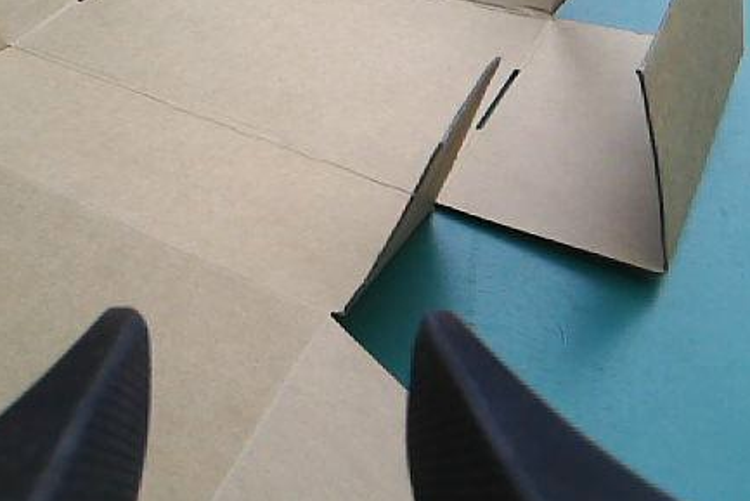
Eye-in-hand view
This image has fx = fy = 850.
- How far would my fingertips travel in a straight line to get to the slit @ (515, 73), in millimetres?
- Estimated at 396 mm.
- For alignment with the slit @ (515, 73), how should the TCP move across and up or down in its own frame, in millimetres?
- Move 138 mm right and 61 mm down.
